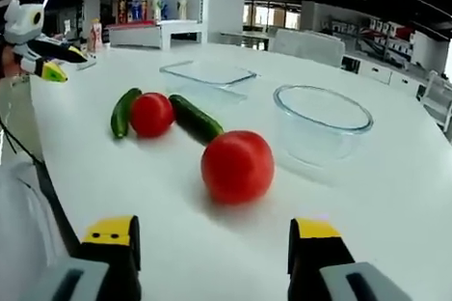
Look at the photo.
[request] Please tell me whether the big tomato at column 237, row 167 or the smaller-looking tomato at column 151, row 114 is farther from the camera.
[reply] The smaller-looking tomato is more distant.
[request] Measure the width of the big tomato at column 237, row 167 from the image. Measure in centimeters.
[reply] Close to 6.8 centimeters.
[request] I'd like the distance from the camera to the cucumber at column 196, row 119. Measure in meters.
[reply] Its depth is about 0.309 meters.
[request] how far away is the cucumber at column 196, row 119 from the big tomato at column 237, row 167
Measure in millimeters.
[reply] approx 152 millimeters
